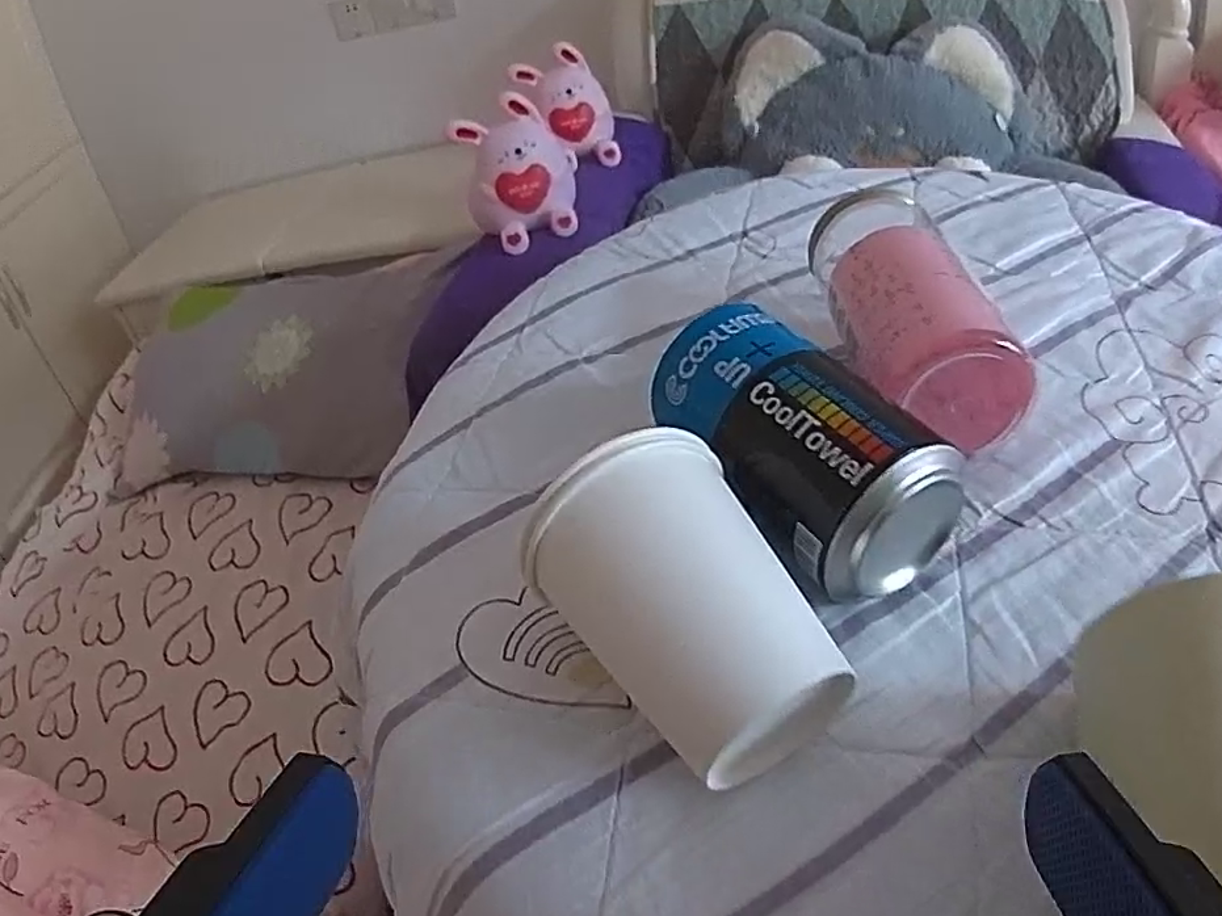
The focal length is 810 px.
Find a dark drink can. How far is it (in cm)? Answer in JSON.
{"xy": [852, 490], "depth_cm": 24.1}
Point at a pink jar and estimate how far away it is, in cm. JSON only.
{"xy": [918, 324], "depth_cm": 29.0}
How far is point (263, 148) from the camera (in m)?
1.42
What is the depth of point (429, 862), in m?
0.24
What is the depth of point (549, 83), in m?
0.88
